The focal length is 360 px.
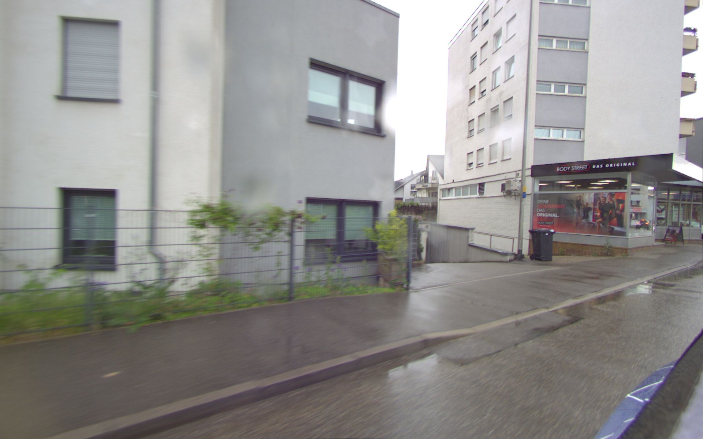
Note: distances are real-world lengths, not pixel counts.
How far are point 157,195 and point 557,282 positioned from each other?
325 inches

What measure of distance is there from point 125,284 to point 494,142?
27.1 m

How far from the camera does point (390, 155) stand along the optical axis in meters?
8.93

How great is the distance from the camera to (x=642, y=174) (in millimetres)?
16608

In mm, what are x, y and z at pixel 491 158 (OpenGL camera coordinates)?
(11273, 4213, -28254)

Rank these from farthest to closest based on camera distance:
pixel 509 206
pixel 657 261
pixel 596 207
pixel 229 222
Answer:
pixel 509 206, pixel 596 207, pixel 657 261, pixel 229 222

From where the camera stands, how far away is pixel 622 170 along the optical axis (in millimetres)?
15028

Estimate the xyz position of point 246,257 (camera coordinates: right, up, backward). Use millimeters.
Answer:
(-2021, -818, -7326)

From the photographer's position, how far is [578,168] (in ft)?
52.1

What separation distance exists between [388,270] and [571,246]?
493 inches

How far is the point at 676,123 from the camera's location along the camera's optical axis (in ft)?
77.9

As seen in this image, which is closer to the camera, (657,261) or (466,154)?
(657,261)

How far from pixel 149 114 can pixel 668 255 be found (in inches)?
678

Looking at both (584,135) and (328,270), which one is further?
(584,135)

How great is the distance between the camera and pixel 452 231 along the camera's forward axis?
62.6ft

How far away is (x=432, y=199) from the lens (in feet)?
171

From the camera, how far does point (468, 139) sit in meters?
32.3

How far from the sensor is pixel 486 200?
73.9ft

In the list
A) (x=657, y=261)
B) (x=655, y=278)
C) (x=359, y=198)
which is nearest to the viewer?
(x=359, y=198)

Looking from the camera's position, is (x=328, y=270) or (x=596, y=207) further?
(x=596, y=207)

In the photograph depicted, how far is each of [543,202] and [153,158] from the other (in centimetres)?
1673

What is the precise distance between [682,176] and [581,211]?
6.13m

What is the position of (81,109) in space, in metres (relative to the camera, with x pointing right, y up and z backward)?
(-4.58, 1.77, -6.27)
